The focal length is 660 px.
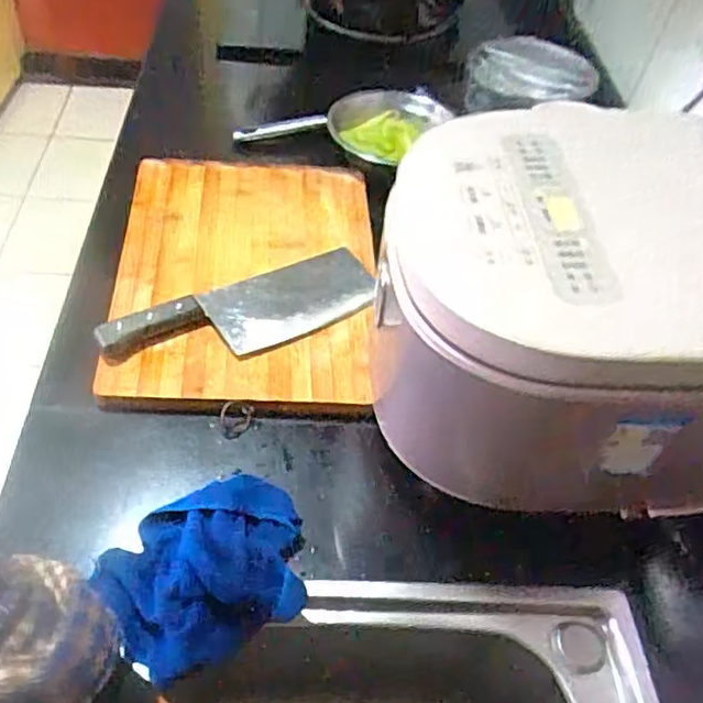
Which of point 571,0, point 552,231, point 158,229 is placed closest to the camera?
point 552,231

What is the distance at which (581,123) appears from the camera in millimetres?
539

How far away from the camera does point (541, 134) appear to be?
53.1cm

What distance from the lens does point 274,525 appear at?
47.6cm

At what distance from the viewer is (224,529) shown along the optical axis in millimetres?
471

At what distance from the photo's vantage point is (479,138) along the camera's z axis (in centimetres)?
51.1

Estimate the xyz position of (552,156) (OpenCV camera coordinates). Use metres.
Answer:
(0.140, -0.135, 0.505)

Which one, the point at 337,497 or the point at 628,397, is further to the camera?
the point at 337,497

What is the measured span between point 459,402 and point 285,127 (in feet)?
1.69

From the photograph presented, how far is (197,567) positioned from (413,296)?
0.24 m

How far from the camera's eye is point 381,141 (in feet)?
2.83

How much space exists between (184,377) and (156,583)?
193 millimetres

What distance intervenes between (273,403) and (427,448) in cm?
13.9

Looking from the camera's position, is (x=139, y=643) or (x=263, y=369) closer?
(x=139, y=643)

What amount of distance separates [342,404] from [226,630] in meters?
0.23

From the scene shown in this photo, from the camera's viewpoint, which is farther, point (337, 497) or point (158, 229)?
point (158, 229)

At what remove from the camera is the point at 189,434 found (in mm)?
546

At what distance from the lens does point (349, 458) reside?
0.54 metres

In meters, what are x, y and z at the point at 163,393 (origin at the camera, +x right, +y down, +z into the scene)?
(-0.164, 0.037, 0.555)

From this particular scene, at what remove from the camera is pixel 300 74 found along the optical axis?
1299 millimetres

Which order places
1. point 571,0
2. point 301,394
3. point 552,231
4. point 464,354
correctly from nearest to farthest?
point 464,354
point 552,231
point 301,394
point 571,0

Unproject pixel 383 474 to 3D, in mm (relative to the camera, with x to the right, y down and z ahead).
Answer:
(25, 102, 531)

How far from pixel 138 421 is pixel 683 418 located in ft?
1.32
